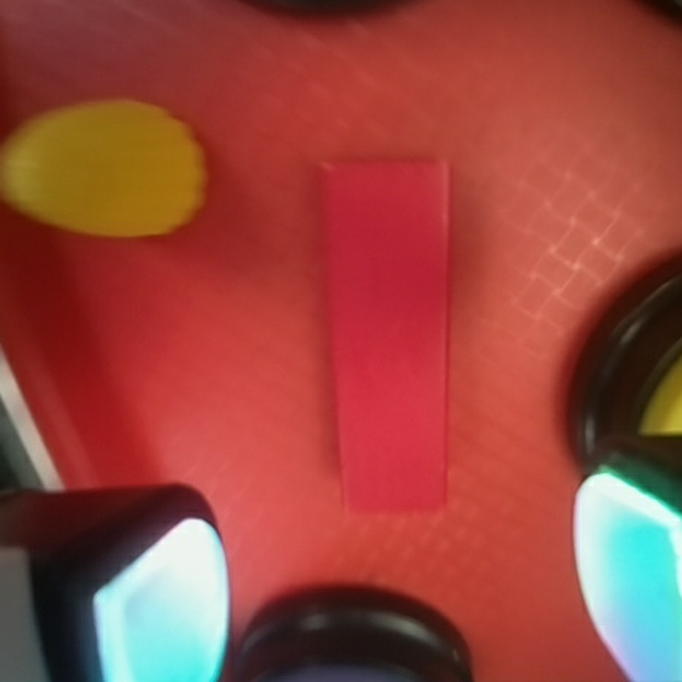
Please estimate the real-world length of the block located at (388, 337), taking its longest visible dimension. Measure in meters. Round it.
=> 0.09 meters
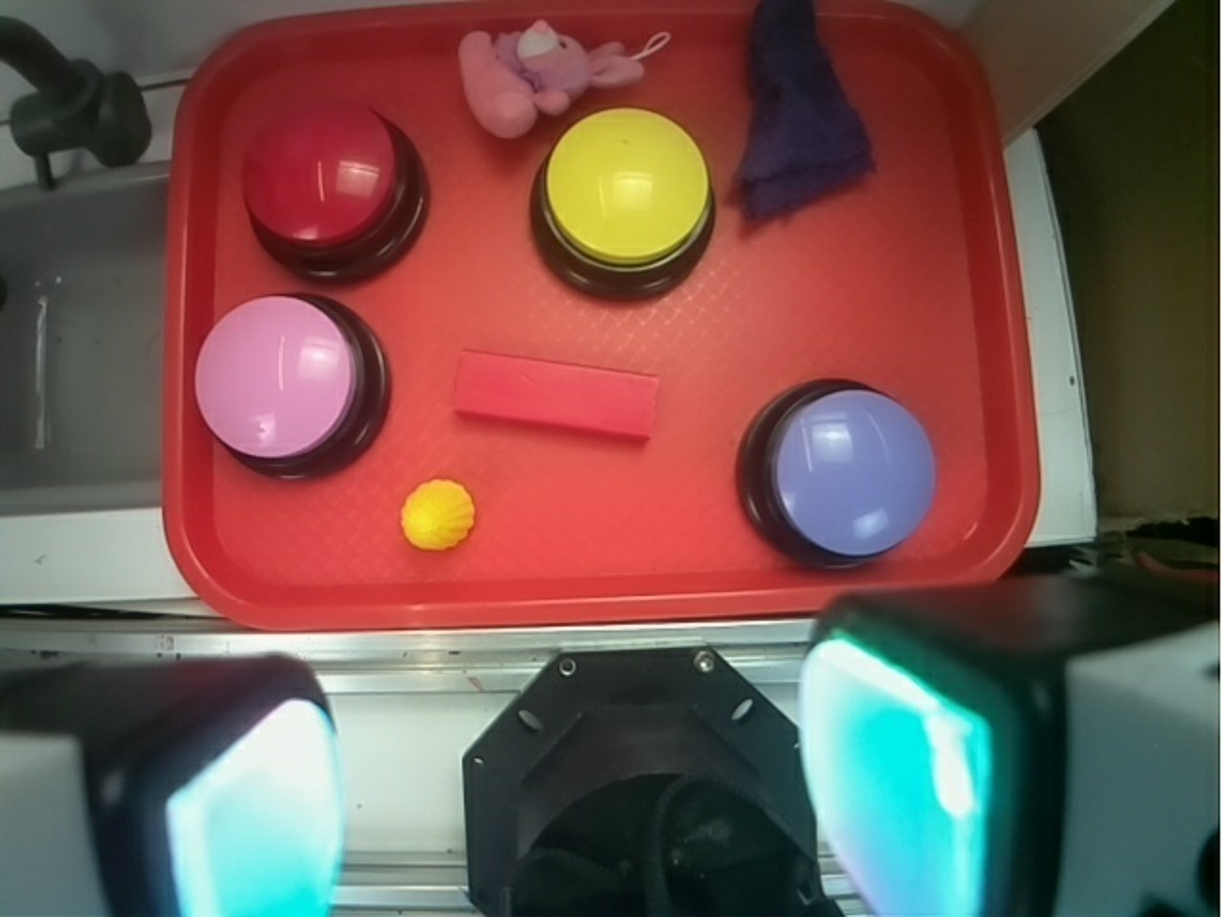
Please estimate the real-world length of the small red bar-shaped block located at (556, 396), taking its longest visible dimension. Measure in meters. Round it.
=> 0.09 meters
